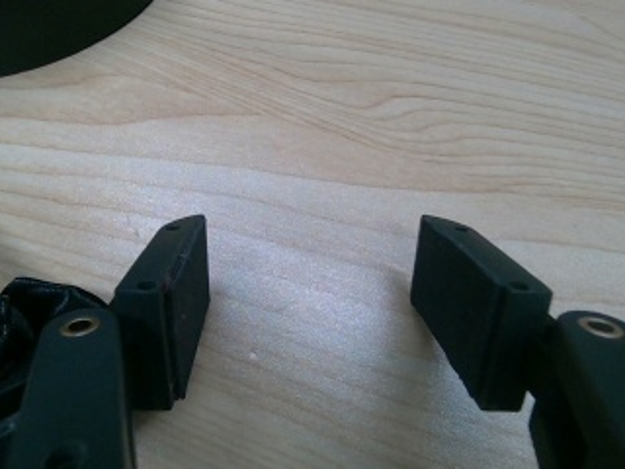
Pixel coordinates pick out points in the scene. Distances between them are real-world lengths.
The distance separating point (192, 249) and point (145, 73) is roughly 4 in.
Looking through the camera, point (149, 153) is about 5 in away.
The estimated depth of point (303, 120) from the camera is 5 in.
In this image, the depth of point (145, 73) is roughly 6 in.
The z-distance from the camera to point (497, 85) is 6 in.
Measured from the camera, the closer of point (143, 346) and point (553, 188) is point (143, 346).
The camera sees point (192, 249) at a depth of 3 in.
